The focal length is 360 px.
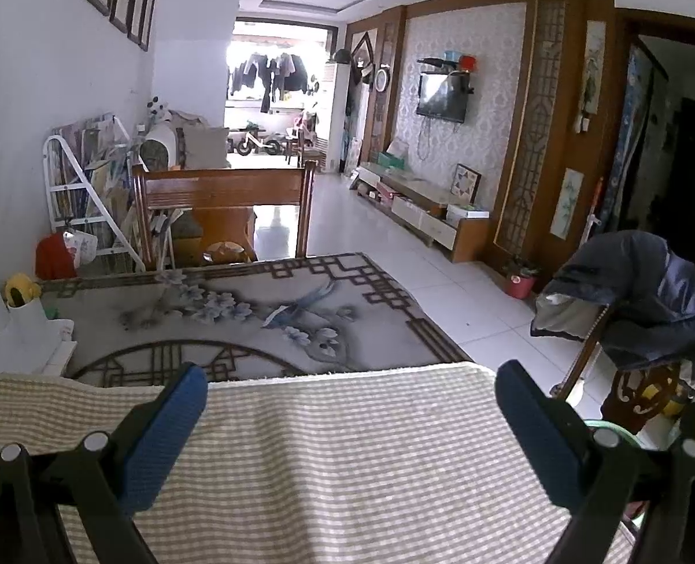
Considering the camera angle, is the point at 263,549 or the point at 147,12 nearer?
the point at 263,549

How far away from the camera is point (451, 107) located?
289.9 centimetres

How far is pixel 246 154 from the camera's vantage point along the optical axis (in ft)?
16.391

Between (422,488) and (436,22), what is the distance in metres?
3.902

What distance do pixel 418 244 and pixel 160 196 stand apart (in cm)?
254.4

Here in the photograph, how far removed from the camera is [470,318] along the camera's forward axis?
2.047 meters

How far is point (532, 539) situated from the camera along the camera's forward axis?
0.878ft

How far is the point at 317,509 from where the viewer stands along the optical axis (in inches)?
12.00

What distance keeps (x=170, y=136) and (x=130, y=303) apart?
7.594ft

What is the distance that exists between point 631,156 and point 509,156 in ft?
3.276

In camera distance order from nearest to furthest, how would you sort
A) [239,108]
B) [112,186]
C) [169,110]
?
[112,186] < [169,110] < [239,108]

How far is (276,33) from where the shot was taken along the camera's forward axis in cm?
428.4

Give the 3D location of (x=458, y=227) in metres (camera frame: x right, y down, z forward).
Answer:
(0.852, -0.416, 2.629)

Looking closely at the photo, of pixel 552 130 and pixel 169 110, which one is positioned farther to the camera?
pixel 169 110

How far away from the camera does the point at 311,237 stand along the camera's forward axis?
287.2 cm

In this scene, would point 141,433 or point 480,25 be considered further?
point 480,25

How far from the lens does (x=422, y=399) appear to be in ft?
1.509

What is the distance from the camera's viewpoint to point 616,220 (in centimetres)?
206.5

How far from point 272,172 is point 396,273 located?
179.9cm

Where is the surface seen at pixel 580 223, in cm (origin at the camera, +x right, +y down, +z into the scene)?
(153.9, -36.7, 197.1)

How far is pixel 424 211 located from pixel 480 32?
175.3 centimetres

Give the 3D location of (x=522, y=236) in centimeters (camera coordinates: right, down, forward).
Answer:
(130.6, -33.3, 242.1)

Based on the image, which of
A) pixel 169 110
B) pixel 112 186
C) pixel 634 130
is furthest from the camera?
pixel 169 110
